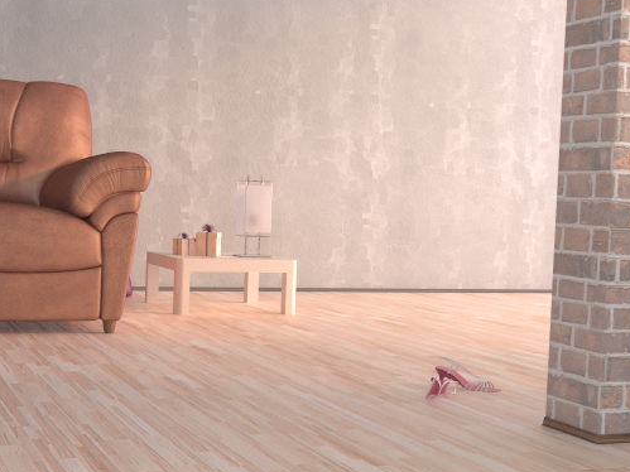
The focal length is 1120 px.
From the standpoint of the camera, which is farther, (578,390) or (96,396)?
(96,396)

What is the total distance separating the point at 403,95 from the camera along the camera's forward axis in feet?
20.8

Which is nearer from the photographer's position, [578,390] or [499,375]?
[578,390]

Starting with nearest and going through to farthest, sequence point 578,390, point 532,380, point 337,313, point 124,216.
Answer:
point 578,390 → point 532,380 → point 124,216 → point 337,313

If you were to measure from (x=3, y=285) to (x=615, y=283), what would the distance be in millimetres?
2190

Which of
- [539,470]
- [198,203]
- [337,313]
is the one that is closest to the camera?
[539,470]

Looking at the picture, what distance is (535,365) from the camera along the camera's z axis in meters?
3.65

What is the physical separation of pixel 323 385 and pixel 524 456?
87 centimetres

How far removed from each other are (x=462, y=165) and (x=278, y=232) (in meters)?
1.20

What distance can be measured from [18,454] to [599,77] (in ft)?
4.83

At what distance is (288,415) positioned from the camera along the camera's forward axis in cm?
263

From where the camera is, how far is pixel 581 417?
2526 millimetres

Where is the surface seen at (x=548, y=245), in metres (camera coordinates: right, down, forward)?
(1.40, 0.06, 6.76)

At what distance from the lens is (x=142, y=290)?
577 centimetres

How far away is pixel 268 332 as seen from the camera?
422 cm

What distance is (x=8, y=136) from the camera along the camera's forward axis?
176 inches

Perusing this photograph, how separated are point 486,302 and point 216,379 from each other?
10.1 feet

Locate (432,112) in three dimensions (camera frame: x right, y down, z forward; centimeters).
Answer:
(67, -70, 641)

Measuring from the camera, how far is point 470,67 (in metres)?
6.49

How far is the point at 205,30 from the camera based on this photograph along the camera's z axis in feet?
19.2

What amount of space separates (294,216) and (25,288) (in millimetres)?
2451

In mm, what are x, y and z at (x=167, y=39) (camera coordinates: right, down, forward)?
(-764, -1014, 5780)

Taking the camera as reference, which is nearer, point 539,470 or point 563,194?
point 539,470
